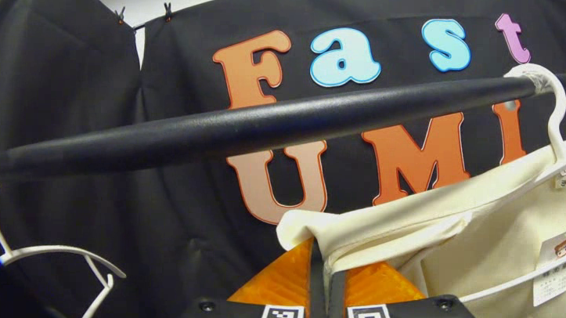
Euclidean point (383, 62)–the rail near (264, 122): 770 millimeters
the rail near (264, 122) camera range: 86 millimeters
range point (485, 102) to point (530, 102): 1020 millimeters
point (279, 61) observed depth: 754 millimeters
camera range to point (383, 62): 699 millimeters
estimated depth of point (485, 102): 106 millimeters
